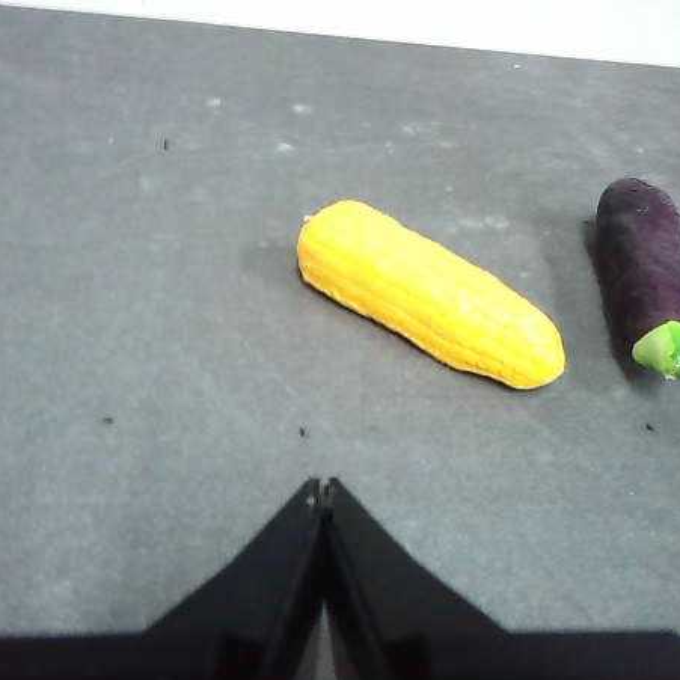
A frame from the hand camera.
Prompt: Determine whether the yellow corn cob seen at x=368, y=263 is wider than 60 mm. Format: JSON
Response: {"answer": false}

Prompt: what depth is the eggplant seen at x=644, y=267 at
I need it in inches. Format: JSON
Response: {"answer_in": 13.0}

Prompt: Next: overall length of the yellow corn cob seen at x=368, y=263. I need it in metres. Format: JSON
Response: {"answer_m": 0.131}

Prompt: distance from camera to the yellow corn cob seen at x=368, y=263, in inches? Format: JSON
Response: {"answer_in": 11.8}

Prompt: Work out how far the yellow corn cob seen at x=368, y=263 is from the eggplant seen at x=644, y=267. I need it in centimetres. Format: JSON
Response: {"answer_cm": 13.8}

